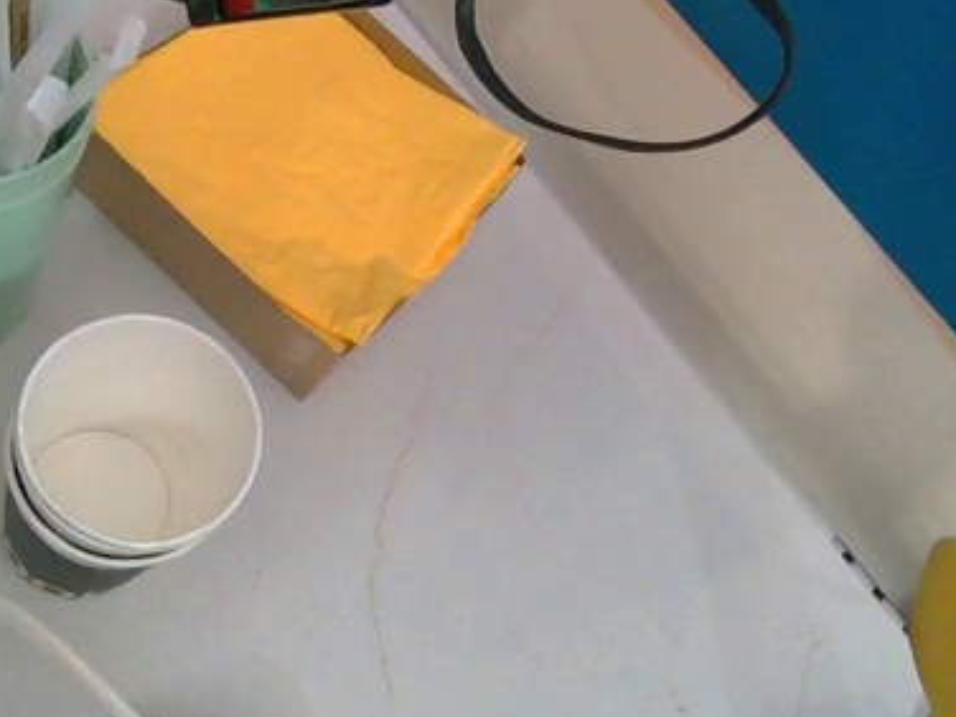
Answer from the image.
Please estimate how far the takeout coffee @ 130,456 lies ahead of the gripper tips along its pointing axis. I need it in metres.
~0.279 metres
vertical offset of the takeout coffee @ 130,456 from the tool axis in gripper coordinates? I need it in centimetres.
down: 20.9 centimetres
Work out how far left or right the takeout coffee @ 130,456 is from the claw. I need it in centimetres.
left: 11.9 centimetres
